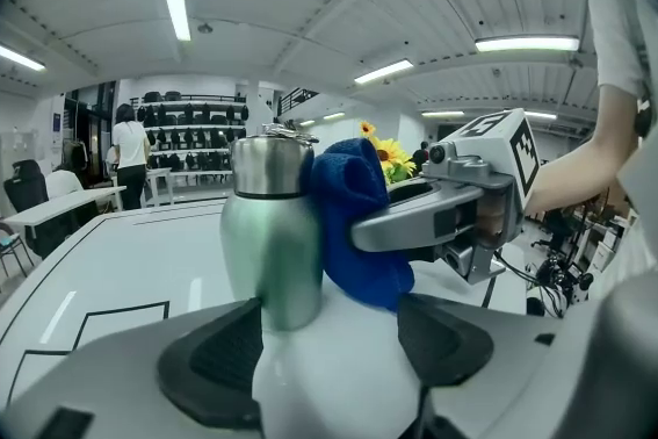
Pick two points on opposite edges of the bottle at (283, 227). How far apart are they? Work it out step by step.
True span: about 6.7 cm
Edges: (220, 230), (319, 226)
Span in pixels = sqrt((319 - 220)^2 + (230 - 226)^2) = 99 px
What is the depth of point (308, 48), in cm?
235.9
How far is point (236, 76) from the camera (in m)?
2.838
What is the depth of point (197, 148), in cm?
253.5
